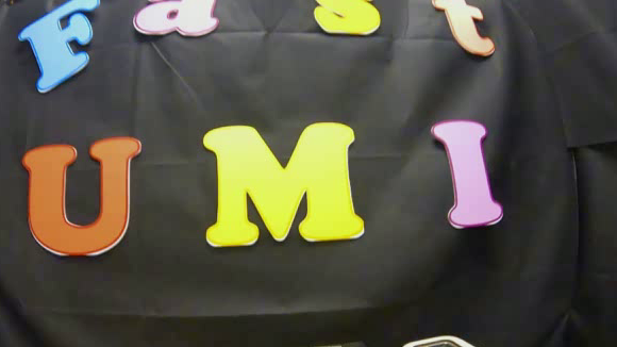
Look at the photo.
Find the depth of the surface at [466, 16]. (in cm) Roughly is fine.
about 88 centimeters
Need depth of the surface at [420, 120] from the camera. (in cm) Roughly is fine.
about 83 centimeters
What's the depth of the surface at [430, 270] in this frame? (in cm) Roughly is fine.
about 71 centimeters
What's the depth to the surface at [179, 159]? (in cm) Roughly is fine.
about 70 centimeters
